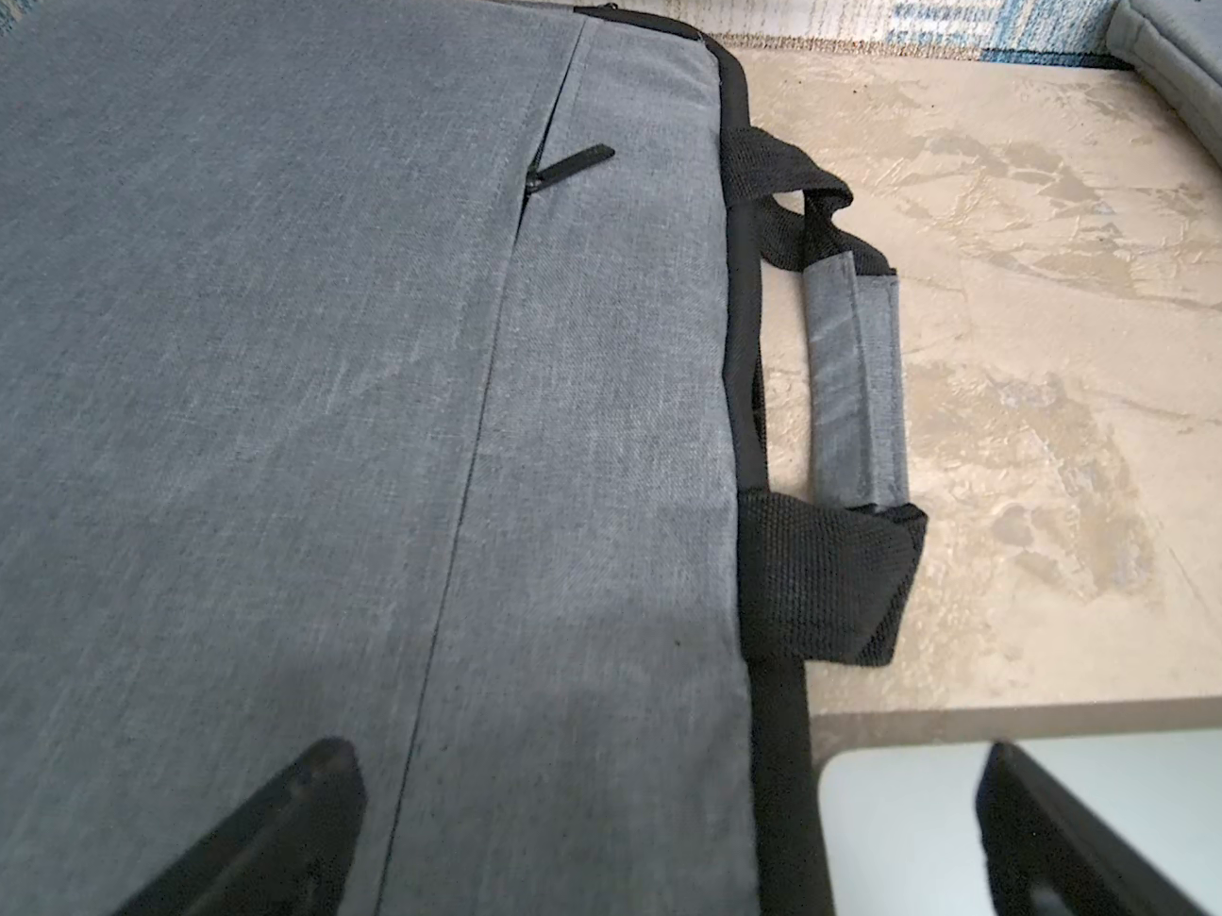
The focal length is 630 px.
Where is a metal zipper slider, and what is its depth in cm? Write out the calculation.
Position in the image: (593, 156)
Endpoints: (525, 184), (610, 146)
Size in the image = sqrt((610 - 525)**2 + (184 - 146)**2) = 93 px
True size ~ 3.4 cm
Depth = focal length * true size / size in the image = 630 * 3.4 / 93 = 23.0 cm
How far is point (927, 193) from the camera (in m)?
0.29
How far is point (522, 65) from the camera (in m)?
0.26
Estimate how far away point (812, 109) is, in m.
0.32
